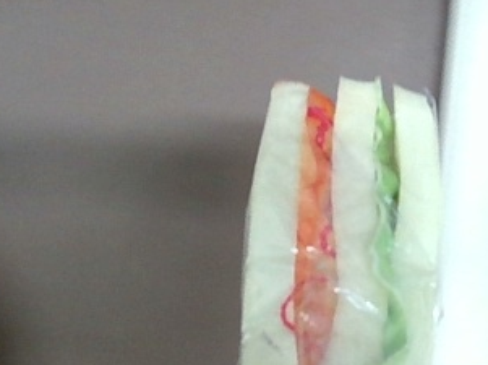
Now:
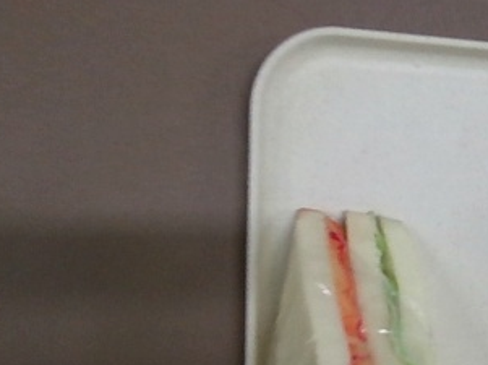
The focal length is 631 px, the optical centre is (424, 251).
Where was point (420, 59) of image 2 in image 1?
out of view
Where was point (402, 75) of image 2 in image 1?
out of view
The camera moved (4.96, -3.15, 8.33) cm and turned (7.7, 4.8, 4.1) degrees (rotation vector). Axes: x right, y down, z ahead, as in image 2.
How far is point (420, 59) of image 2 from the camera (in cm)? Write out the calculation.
In image 1: out of view, so can't triangulate
Depth ~ 27.5 cm
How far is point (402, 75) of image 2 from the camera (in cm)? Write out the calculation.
In image 1: out of view, so can't triangulate
Depth ~ 27.4 cm
